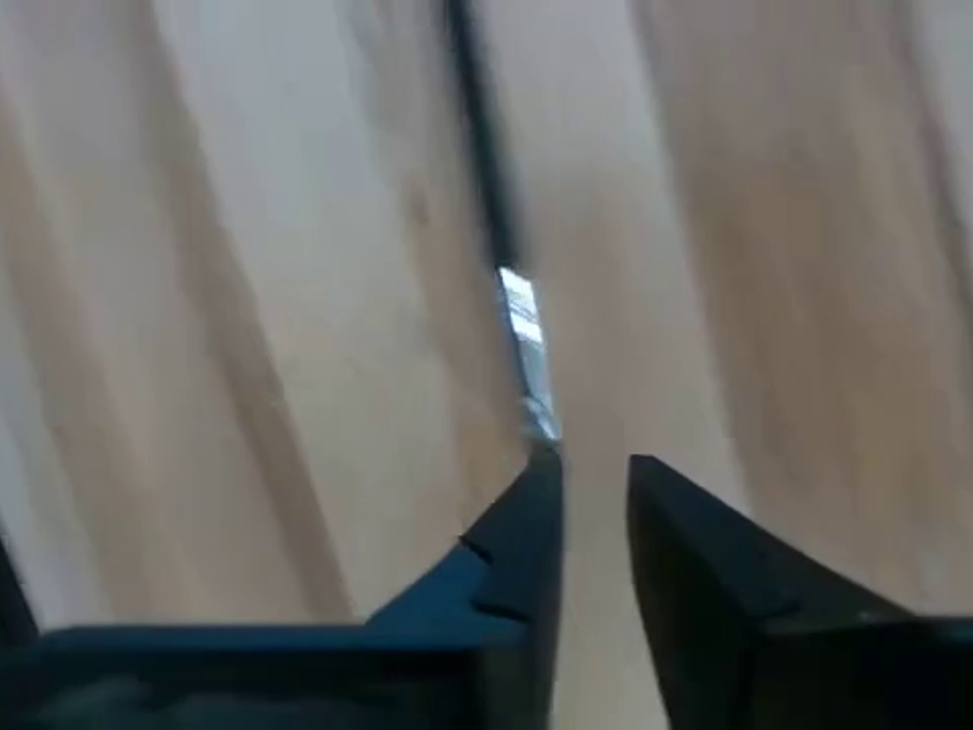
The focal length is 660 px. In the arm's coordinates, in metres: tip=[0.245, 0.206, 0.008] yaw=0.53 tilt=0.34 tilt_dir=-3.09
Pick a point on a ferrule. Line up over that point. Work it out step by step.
Ferrule: at (542, 422)
Spot straight below the gripper: (619, 448)
Error right in the image ≈ -0.015 m
Error up in the image ≈ 0.004 m
Image right, in the arm's axes = (cos(yaw), sin(yaw)) = (cos(0.53), sin(0.53)) = (0.863, 0.506)
Image up, in the arm's axes = (-sin(yaw), cos(yaw)) = (-0.506, 0.863)
Move = error right × image right + error up × image up = -0.015 × (0.863, 0.506) + 0.004 × (-0.506, 0.863) = (-0.015, -0.004) m
Goal = tip + move = (0.245, 0.206) + (-0.015, -0.004) = (0.230, 0.202) m
Length of the move = √((-0.015)² + (-0.004)²) = 0.016 m
Lined up to begin with (within 0.02 m)? 0.016 < 0.02, so yes
